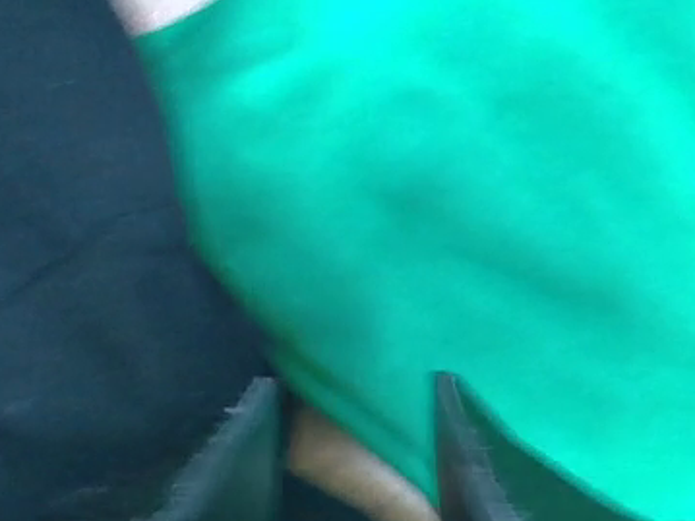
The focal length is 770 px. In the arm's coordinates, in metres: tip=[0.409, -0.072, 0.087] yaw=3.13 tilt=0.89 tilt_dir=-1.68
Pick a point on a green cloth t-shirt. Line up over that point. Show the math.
Green cloth t-shirt: at (589, 155)
Spot straight below the gripper: (340, 378)
Offset right in the picture ≈ 0.056 m
Offset up in the picture ≈ 0.052 m
Picture right, in the arm's axes = (cos(yaw), sin(yaw)) = (cos(3.13), sin(3.13)) = (-1.000, 0.012)
Picture up, in the arm's axes = (-sin(yaw), cos(yaw)) = (-0.012, -1.000)
Move = offset right · picture right + offset up · picture up = 0.056 · (-1.000, 0.012) + 0.052 · (-0.012, -1.000) = (-0.057, -0.051) m
Goal = tip + move = (0.409, -0.072) + (-0.057, -0.051) = (0.352, -0.123) m
Distance to move = √((-0.057)² + (-0.051)²) = 0.076 m
Lined up before moving (within 0.02 m)? 0.076 ≥ 0.02, so no
